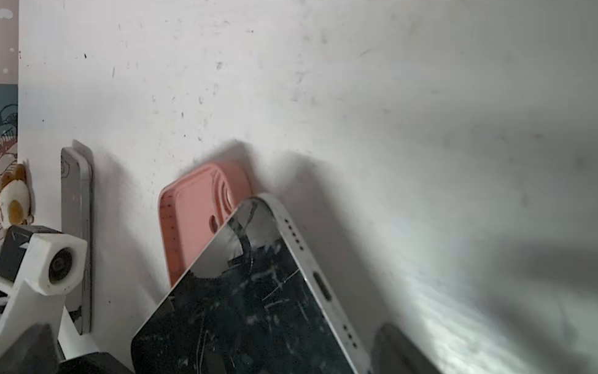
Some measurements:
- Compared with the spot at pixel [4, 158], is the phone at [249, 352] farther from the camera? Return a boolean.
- false
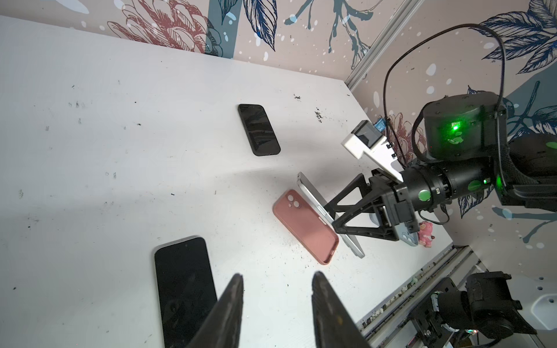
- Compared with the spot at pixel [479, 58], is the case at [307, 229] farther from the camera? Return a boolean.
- false
